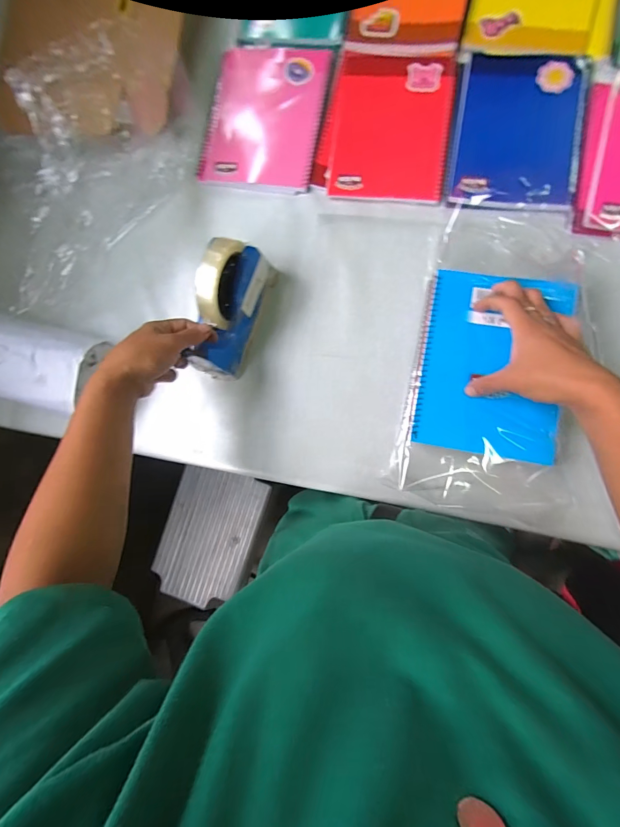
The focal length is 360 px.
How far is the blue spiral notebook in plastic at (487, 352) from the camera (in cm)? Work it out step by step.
Edge pixels: (500, 277), (473, 455)
Physical size ≈ 19.4 cm
Apparent size = √((500 − 473)² + (455 − 277)²) = 180 px
Depth = focal length × physical size / apparent size = 360 × 19.4 / 180 = 38.8 cm
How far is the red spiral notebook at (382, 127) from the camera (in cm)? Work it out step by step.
Edge pixels: (390, 56), (390, 200)
Physical size ≈ 18.8 cm
Apparent size = 200 − 56 = 144 px
Depth = focal length × physical size / apparent size = 360 × 18.8 / 144 = 47.0 cm
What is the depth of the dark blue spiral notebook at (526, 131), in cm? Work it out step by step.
Edge pixels: (517, 56), (517, 209)
Physical size ≈ 19.1 cm
Apparent size = 209 − 56 = 153 px
Depth = focal length × physical size / apparent size = 360 × 19.1 / 153 = 44.9 cm
